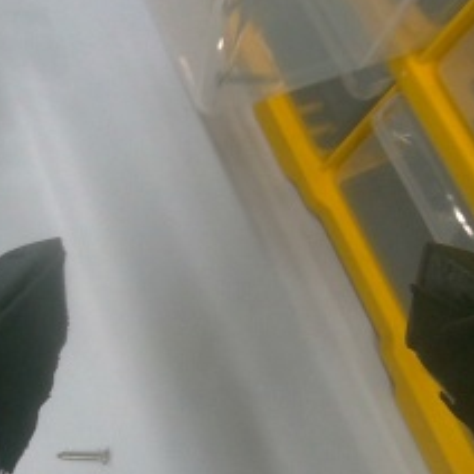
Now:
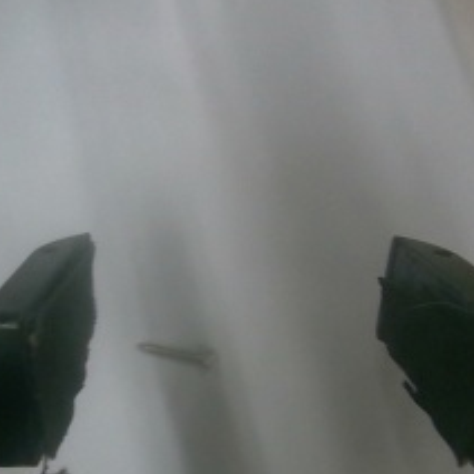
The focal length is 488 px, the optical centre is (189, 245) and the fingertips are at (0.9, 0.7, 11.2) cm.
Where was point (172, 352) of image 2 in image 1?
[80, 456]
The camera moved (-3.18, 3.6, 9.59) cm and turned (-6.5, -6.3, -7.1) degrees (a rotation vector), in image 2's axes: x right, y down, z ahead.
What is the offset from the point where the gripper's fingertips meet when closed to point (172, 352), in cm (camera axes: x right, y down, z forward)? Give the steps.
In image 1: (80, 456)
Lens distortion: small
Without the rotation = (80, 456) rotated by (6.5, 6.3, 7.1) degrees = (118, 379)
Disparity in x = 118 - 172 = -54 px
Pixels from centre = 118 - 189 = -71 px
Depth = (focal length · move right - pixels from centre · move ahead) / disparity = (488 · (-3.18) - (-71) · 9.59) / (-54) = (-1551.84 - (-680.89)) / (-54) = -870.95 / (-54) = 16.1 cm
Right of the camera = (x - centre x) · depth / focal length = (172 - 189) · 16.1 / 488 = -0.6 cm
Down from the camera = (y - centre y) · depth / focal length = (352 - 245) · 16.1 / 488 = 3.5 cm
Offset = (right, down, depth) - fingertips = (-0.6, 3.5, 16.1) - (0.9, 0.7, 11.2) = (-1.5, 2.8, 4.9) cm
Between the fingers? no
